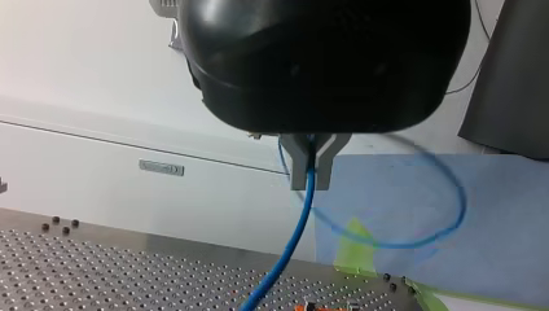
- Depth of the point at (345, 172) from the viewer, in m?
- about 1.052m
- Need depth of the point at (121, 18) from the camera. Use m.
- about 1.223m
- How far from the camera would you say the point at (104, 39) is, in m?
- about 1.235m
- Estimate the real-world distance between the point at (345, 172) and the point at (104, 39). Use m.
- about 0.853m
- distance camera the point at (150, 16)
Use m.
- about 1.223m
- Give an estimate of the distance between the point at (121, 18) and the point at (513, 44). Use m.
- about 1.165m
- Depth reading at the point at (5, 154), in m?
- about 1.042m
